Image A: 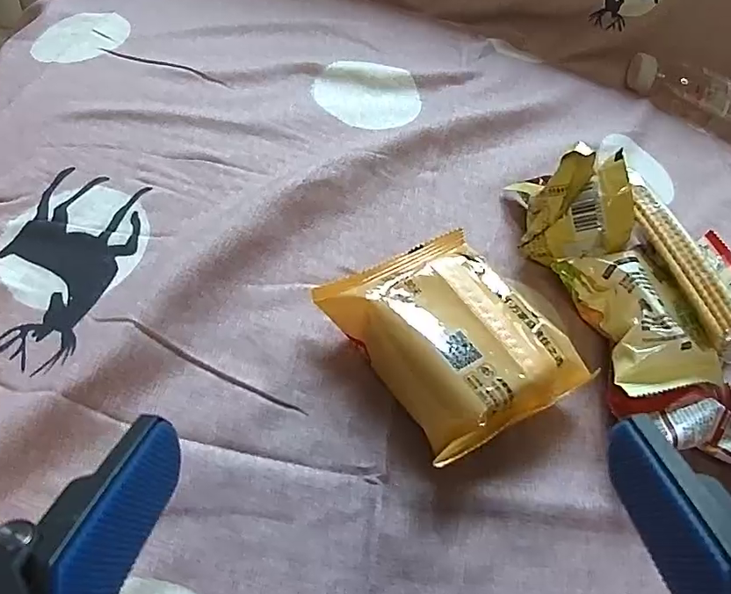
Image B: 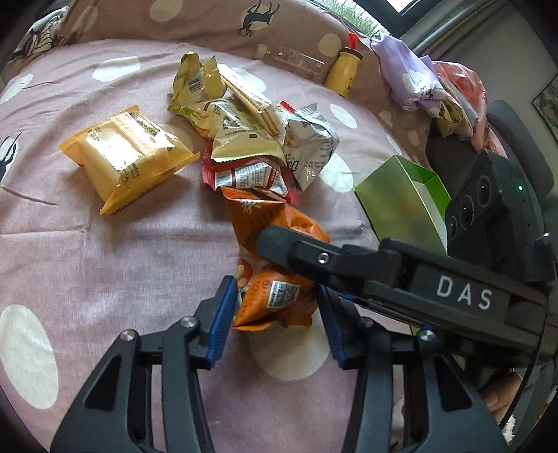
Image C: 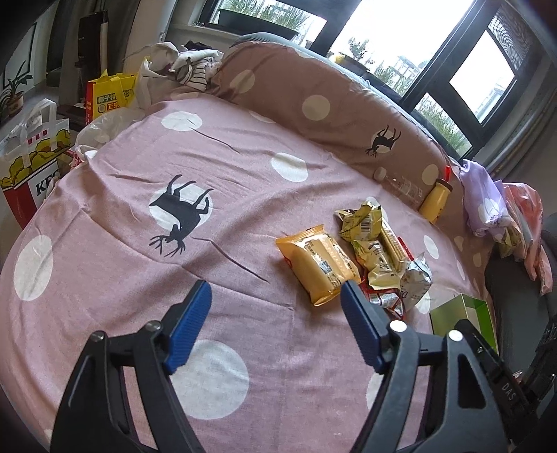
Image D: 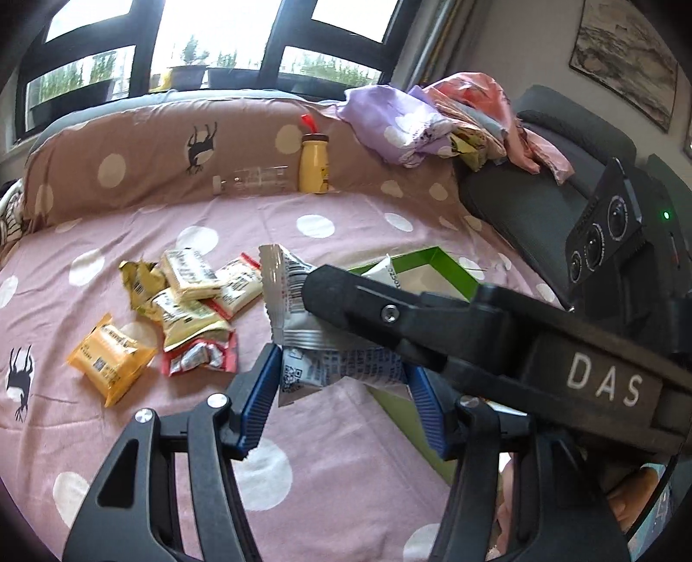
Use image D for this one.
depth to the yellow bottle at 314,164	53.3 cm
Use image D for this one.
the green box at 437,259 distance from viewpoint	38.1 cm
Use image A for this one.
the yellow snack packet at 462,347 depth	19.0 cm
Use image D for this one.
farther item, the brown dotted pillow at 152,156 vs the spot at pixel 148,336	the brown dotted pillow at 152,156
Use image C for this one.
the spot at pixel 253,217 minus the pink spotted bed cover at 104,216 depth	8.5 cm
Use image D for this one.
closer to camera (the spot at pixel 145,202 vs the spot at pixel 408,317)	the spot at pixel 408,317
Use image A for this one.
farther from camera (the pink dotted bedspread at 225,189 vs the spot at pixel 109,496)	the pink dotted bedspread at 225,189
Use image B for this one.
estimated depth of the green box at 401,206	20.0 cm
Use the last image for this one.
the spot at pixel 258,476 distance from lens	16.9 cm
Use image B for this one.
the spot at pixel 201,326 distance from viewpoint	7.5 cm
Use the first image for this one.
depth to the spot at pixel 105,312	19.2 cm
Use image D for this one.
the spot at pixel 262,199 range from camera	48.0 cm
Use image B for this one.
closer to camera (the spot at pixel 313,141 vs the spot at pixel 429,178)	the spot at pixel 313,141
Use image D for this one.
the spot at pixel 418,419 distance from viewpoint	20.8 cm
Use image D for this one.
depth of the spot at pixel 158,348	22.3 cm
